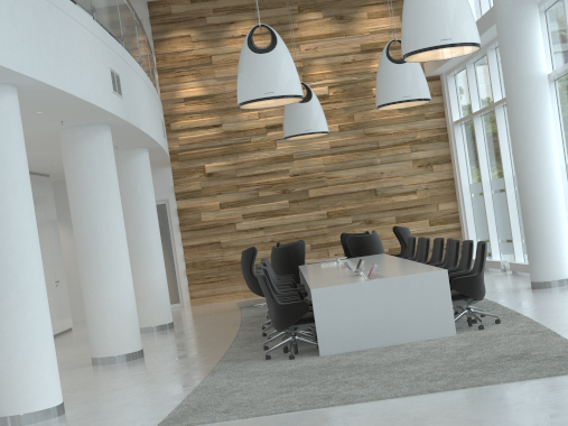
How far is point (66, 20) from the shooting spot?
35.2 feet

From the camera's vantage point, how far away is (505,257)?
64.4ft

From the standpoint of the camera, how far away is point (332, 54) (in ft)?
72.1

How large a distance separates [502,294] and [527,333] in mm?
4574

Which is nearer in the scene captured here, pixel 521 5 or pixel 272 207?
pixel 521 5

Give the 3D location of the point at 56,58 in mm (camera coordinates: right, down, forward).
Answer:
(-2236, -1522, 10129)

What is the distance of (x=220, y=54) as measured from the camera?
72.4ft

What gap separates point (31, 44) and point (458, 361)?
487 cm

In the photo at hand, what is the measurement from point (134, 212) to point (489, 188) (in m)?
7.38

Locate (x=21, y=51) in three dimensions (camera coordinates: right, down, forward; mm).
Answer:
(-2310, -1432, 9103)

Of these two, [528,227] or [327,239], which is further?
[327,239]

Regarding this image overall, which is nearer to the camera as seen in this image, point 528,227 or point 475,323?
point 475,323

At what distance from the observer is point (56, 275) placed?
19.5 metres

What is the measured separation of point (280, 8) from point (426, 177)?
4.90 m

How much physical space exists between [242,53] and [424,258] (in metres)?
4.20

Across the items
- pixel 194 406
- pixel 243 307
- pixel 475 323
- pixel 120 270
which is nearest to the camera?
pixel 194 406

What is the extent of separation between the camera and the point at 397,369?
900 cm

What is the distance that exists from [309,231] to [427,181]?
9.31 feet

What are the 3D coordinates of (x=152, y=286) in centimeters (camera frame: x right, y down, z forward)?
(-217, 123, 1686)

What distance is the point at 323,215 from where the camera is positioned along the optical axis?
21.9 meters

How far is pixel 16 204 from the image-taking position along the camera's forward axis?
9.30 metres

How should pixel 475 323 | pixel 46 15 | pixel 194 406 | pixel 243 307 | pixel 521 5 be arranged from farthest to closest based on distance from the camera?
pixel 243 307, pixel 521 5, pixel 475 323, pixel 46 15, pixel 194 406

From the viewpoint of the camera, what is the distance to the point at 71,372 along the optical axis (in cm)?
1276
